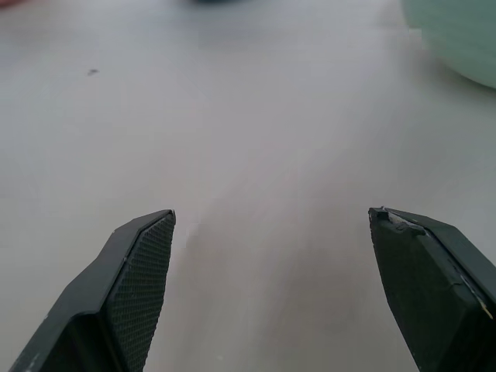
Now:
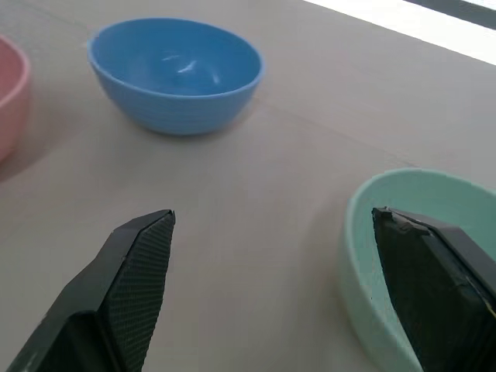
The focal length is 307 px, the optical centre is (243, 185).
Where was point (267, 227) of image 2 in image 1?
[331, 44]
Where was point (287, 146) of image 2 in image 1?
out of view
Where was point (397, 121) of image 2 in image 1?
out of view
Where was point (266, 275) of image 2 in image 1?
[336, 75]
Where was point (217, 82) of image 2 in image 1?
out of view
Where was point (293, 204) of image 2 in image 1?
[355, 22]
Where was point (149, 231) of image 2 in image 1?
on the gripper
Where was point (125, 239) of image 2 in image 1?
on the gripper
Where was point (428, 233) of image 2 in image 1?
on the gripper
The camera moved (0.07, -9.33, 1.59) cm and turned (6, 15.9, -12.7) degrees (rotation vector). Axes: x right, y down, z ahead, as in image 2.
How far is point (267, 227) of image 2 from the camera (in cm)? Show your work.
Same point in image 1: (331, 44)
Lens distortion: small
Without the rotation = (331, 44) rotated by (-6, -15.9, 12.7) degrees = (265, 99)
Parallax in y = 99 - 227 = -128 px
Pixels from centre = 99 - 185 = -86 px
Depth = (focal length * move down - pixels from centre * move ahead) / parallax = (307 * (-9.33) - (-86) * 1.59) / (-128) = (-2864.31 - (-136.74)) / (-128) = -2727.57 / (-128) = 21.3 cm
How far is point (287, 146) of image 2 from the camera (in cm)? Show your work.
Same point in image 1: out of view, so can't triangulate
Depth by eye ~ 27.4 cm
